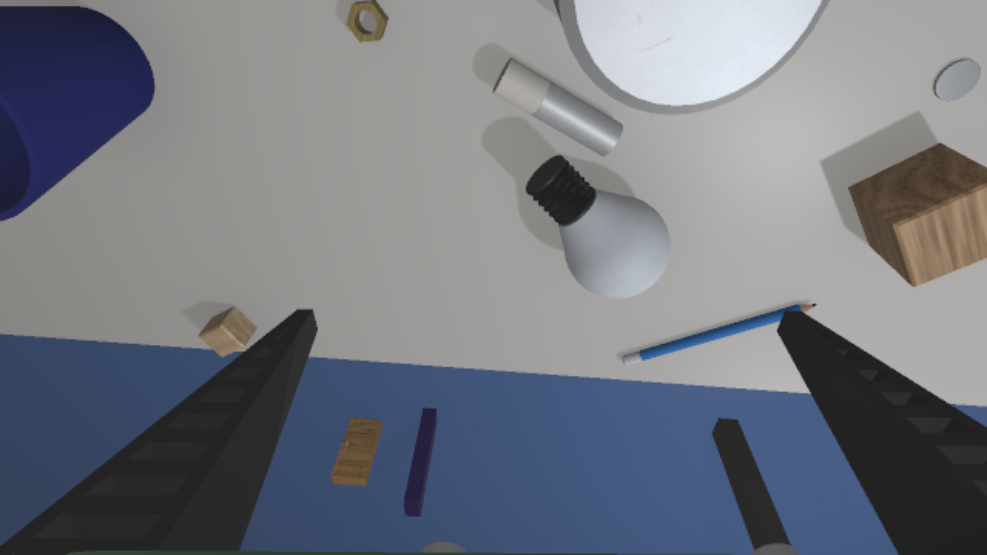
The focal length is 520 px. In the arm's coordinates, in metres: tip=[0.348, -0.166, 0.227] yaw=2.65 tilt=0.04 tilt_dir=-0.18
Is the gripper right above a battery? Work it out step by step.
Battery: at (557, 107)
Spot straight below the gripper: (535, 112)
Offset right in the picture ≈ 0.011 m
Offset up in the picture ≈ 0.003 m
Picture right, in the arm's axes = (cos(yaw), sin(yaw)) = (cos(2.65), sin(2.65)) = (-0.882, 0.472)
Picture up, in the arm's axes = (-sin(yaw), cos(yaw)) = (-0.472, -0.882)
Move = offset right × picture right + offset up × picture up = 0.011 × (-0.882, 0.472) + 0.003 × (-0.472, -0.882) = (-0.011, 0.003) m
Goal = tip + move = (0.348, -0.166) + (-0.011, 0.003) = (0.337, -0.163) m
Length of the move = √((-0.011)² + 0.003²) = 0.011 m
Lined up (within 0.02 m)? 0.011 < 0.02, so yes
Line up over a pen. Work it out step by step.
Pen: at (711, 335)
Spot straight below the gripper: (535, 112)
Offset right in the picture ≈ 0.121 m
Offset up in the picture ≈ -0.147 m
Picture right, in the arm's axes = (cos(yaw), sin(yaw)) = (cos(2.65), sin(2.65)) = (-0.882, 0.472)
Picture up, in the arm's axes = (-sin(yaw), cos(yaw)) = (-0.472, -0.882)
Move = offset right × picture right + offset up × picture up = 0.121 × (-0.882, 0.472) + (-0.147) × (-0.472, -0.882) = (-0.037, 0.187) m
Goal = tip + move = (0.348, -0.166) + (-0.037, 0.187) = (0.311, 0.021) m
Length of the move = √((-0.037)² + 0.187²) = 0.191 m
Lined up before the move (within 0.02 m)? 0.191 ≥ 0.02, so no
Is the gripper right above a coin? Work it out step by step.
Coin: at (956, 79)
Spot straight below the gripper: (535, 112)
Offset right in the picture ≈ 0.200 m
Offset up in the picture ≈ 0.013 m
Picture right, in the arm's axes = (cos(yaw), sin(yaw)) = (cos(2.65), sin(2.65)) = (-0.882, 0.472)
Picture up, in the arm's axes = (-sin(yaw), cos(yaw)) = (-0.472, -0.882)
Move = offset right × picture right + offset up × picture up = 0.200 × (-0.882, 0.472) + 0.013 × (-0.472, -0.882) = (-0.183, 0.083) m
Goal = tip + move = (0.348, -0.166) + (-0.183, 0.083) = (0.165, -0.083) m
Length of the move = √((-0.183)² + 0.083²) = 0.201 m
Lined up (within 0.02 m)? 0.201 ≥ 0.02, so no
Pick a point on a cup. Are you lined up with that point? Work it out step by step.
Cup: at (62, 94)
Spot straight below the gripper: (535, 112)
Offset right in the picture ≈ -0.188 m
Offset up in the picture ≈ 0.021 m
Picture right, in the arm's axes = (cos(yaw), sin(yaw)) = (cos(2.65), sin(2.65)) = (-0.882, 0.472)
Picture up, in the arm's axes = (-sin(yaw), cos(yaw)) = (-0.472, -0.882)
Move = offset right × picture right + offset up × picture up = -0.188 × (-0.882, 0.472) + 0.021 × (-0.472, -0.882) = (0.156, -0.107) m
Goal = tip + move = (0.348, -0.166) + (0.156, -0.107) = (0.504, -0.273) m
Length of the move = √(0.156² + (-0.107)²) = 0.189 m
Lined up (within 0.02 m)? 0.189 ≥ 0.02, so no
